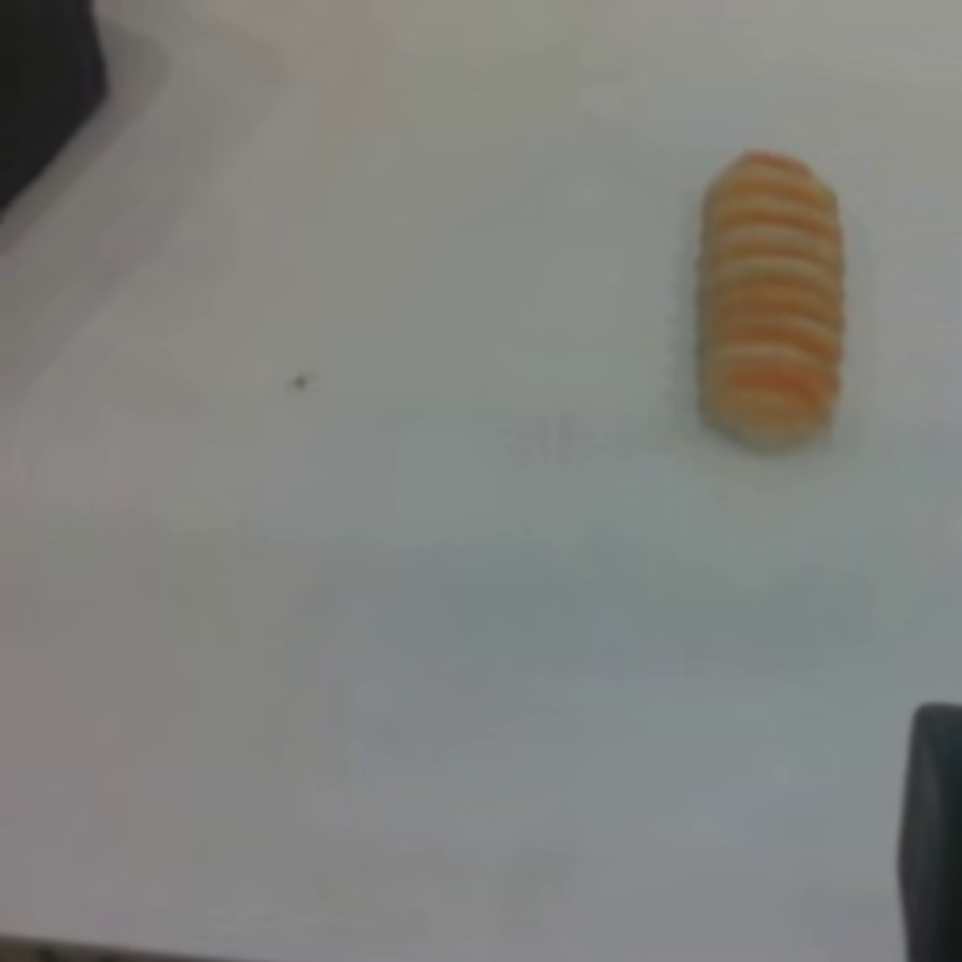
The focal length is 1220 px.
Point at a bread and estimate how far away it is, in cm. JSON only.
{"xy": [766, 297], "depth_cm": 51.5}
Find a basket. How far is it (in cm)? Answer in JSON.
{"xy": [45, 79], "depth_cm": 59.2}
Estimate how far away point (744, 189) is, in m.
0.550
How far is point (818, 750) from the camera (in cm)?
46.1
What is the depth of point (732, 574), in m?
0.498
